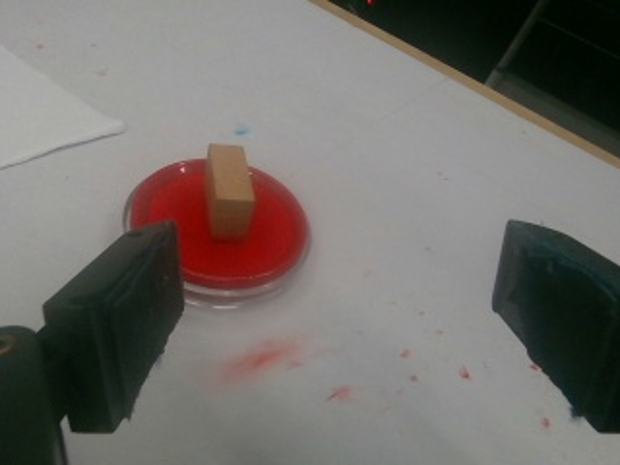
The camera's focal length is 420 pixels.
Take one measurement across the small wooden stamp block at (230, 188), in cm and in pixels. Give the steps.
Physical span ≈ 4.0 cm
Edges: (229, 145), (233, 238)
Span in pixels = √((233 − 229)² + (238 − 145)²) = 93 px
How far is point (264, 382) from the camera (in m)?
0.15
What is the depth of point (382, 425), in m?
0.15
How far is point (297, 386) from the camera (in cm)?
15.4
